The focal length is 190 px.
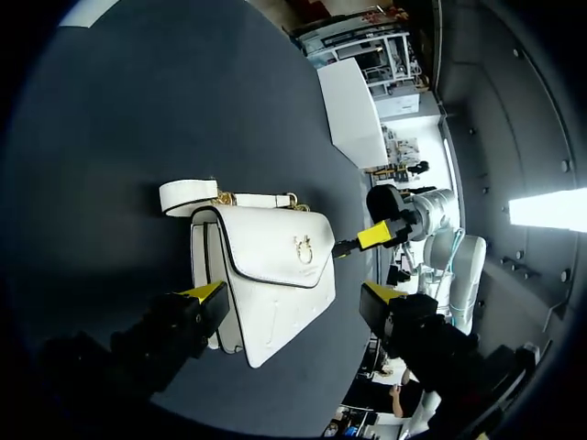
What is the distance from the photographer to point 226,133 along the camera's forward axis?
0.206 metres

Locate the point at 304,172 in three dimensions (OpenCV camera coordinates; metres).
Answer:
(0.023, -0.088, 0.368)

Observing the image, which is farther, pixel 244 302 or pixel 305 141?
pixel 305 141

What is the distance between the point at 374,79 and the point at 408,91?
973mm

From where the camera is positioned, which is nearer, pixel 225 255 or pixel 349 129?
pixel 225 255

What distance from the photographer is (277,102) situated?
0.309 m

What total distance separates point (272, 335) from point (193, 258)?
100 mm

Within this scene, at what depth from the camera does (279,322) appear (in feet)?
0.550

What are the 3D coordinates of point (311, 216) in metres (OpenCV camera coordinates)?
(0.025, -0.002, 0.265)

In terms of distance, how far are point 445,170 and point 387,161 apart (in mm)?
5128

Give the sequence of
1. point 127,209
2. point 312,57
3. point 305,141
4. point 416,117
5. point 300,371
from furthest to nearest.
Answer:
1. point 416,117
2. point 312,57
3. point 305,141
4. point 300,371
5. point 127,209

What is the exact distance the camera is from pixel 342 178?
587 millimetres

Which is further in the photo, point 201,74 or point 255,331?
point 201,74

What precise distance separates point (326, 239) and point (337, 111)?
1.449 feet

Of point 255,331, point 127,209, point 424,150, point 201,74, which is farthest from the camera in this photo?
point 424,150

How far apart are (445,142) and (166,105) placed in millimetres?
5991

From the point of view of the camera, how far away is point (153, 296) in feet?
0.391

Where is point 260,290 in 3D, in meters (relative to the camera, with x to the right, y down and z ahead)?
(-0.027, 0.061, 0.156)

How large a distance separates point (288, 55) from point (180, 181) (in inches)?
18.71

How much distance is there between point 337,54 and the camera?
7.194 ft

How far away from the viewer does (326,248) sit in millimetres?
272

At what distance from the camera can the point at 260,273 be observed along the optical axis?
0.505 feet

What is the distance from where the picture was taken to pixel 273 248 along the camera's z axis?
0.580 feet
